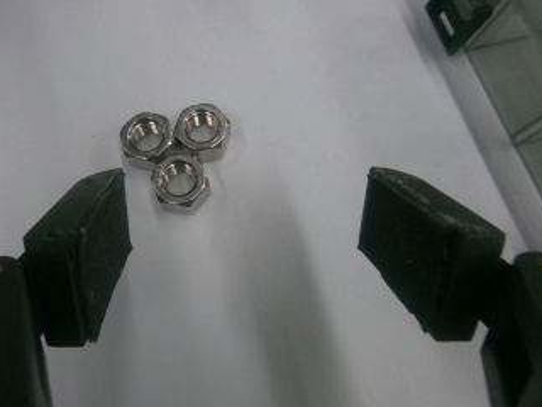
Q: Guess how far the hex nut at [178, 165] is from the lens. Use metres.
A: Looks like 0.145 m.
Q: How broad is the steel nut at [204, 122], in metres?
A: Best guess: 0.023 m.
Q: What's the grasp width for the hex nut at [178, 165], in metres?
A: 0.022 m or so.
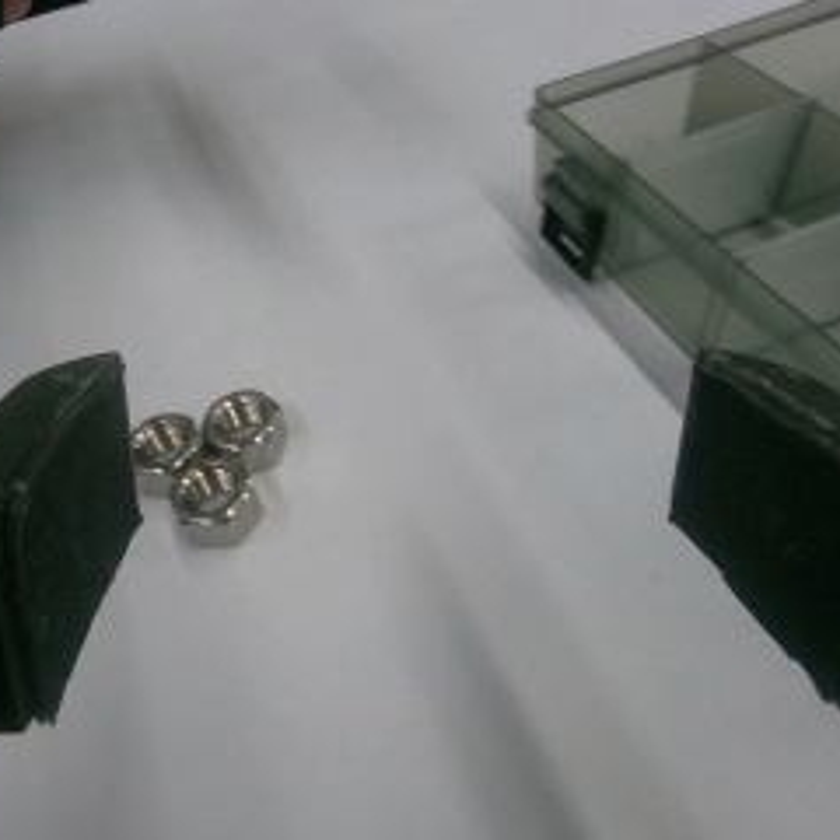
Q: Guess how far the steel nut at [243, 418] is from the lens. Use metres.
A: Looks like 0.210 m.
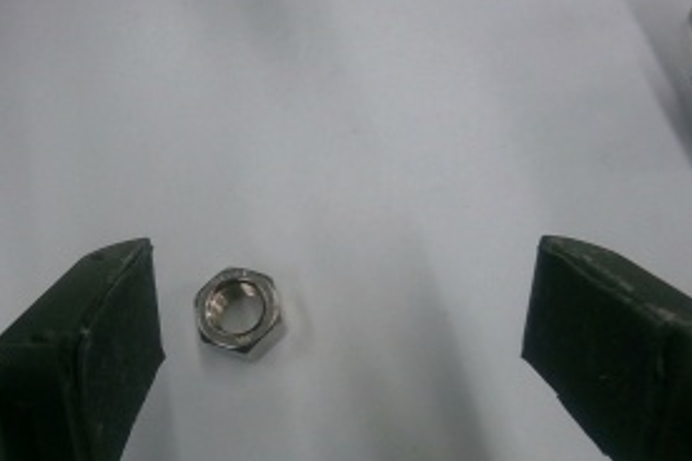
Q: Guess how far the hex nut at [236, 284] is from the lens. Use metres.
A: Looks like 0.137 m.
